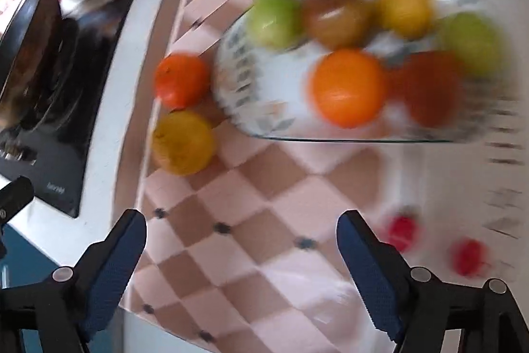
Operator: Is there an oval patterned plate in view? True or false?
Robot: true
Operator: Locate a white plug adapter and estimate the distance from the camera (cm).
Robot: white plug adapter not visible
Operator: Locate the checked mat and estimate the distance from the camera (cm).
Robot: (271,207), 25.8 cm
